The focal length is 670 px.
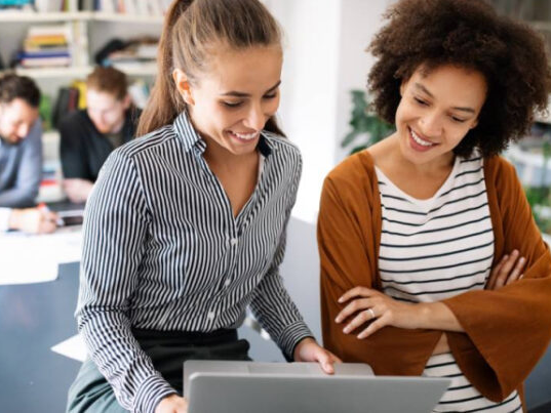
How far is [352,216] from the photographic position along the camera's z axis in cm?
147

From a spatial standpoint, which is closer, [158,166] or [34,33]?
[158,166]

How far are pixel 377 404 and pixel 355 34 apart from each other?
3847mm

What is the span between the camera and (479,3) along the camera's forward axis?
1528mm

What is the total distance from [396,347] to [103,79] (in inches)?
91.0

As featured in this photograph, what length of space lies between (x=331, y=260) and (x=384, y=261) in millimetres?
115

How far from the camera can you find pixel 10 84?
305cm

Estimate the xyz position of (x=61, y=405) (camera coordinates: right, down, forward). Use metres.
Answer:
(-0.50, 0.47, 1.57)

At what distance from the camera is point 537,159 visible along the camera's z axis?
14.9ft

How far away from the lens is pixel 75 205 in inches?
124

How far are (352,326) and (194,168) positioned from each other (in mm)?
473

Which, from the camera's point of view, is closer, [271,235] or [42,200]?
[271,235]

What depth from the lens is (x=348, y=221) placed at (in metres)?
1.46

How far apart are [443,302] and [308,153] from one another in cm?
370

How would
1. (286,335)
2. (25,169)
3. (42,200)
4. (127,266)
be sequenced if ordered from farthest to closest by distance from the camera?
(42,200)
(25,169)
(286,335)
(127,266)

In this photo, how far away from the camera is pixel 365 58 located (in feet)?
15.5

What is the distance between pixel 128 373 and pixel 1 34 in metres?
3.82

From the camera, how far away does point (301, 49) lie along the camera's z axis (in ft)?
16.4

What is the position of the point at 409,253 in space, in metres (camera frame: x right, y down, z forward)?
(0.30, 0.10, 1.49)

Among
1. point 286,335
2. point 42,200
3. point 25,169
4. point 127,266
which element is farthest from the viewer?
point 42,200

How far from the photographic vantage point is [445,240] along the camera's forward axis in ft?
4.99

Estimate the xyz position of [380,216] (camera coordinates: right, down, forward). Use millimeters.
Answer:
(231, 23, 1489)

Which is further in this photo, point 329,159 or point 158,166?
point 329,159
